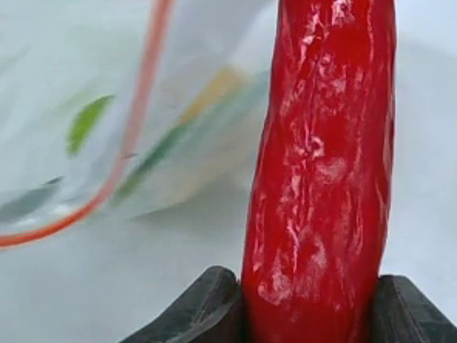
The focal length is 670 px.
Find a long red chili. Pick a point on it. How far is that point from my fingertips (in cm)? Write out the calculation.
Where the fingertips would meet: pixel (307, 281), depth ≈ 14.9 cm
Long red chili: pixel (317, 217), depth ≈ 12.7 cm
Forward = object depth - fingertip depth = 12.7 - 14.9 = -2.2 cm
Right of the fingertips ≈ 0.2 cm
Down from the fingertips ≈ -1.5 cm
Distance = √(forward² + right² + down²) = √((-2.2)² + 0.2² + (-1.5)²) = 2.7 cm
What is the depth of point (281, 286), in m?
0.126
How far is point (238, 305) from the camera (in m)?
0.128
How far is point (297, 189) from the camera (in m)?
0.129
